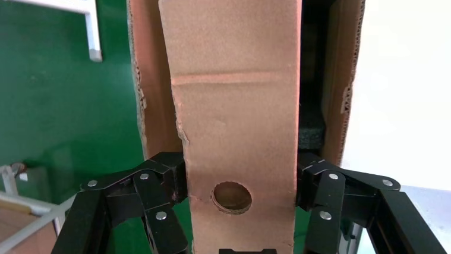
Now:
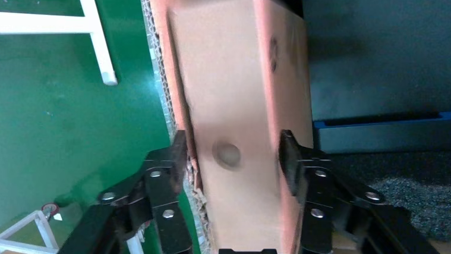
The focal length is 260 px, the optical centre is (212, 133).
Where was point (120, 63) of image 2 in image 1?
[106, 44]
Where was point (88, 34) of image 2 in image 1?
[83, 14]
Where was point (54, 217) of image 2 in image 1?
[21, 176]
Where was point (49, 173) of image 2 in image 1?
[23, 134]
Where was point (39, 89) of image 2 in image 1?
[29, 55]
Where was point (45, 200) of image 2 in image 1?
[14, 159]
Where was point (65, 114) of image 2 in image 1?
[49, 81]
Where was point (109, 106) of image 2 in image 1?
[90, 79]
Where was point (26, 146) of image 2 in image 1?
[5, 106]
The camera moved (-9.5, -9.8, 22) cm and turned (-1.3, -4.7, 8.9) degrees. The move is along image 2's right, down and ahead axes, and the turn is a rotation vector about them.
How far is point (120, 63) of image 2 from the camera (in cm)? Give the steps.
Same point in image 1: (106, 44)
Lens distortion: small
Without the rotation = (106, 44) rotated by (1.3, 4.7, -8.9) degrees = (117, 56)
Disparity in y = 56 - 63 = -7 px, too small to triangulate
Estimated depth ≈ 110.2 cm
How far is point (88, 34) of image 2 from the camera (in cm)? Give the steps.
Same point in image 1: (83, 14)
Lens distortion: small
Without the rotation = (83, 14) rotated by (1.3, 4.7, -8.9) degrees = (91, 31)
Disparity in x = 91 - 88 = 3 px, too small to triangulate
Estimated depth ≈ 108.8 cm
